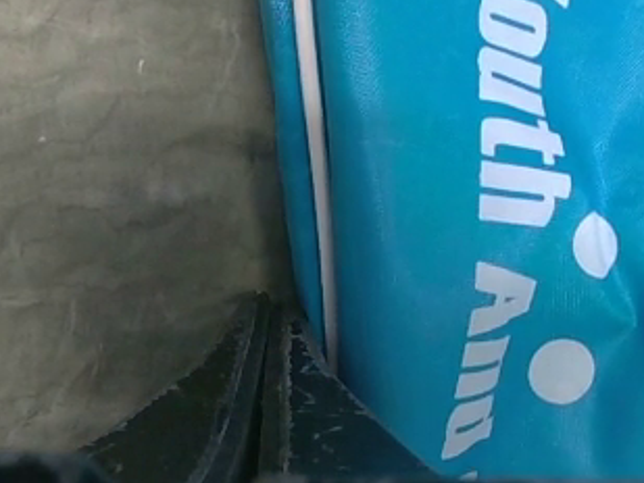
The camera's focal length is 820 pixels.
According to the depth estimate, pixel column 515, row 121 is 14 centimetres from the camera.
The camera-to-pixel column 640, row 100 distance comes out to 16 centimetres.
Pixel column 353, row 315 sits 14 centimetres from the camera.
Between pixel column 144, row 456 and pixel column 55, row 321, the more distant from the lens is pixel column 55, row 321.
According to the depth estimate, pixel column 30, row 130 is 13 centimetres from the camera.
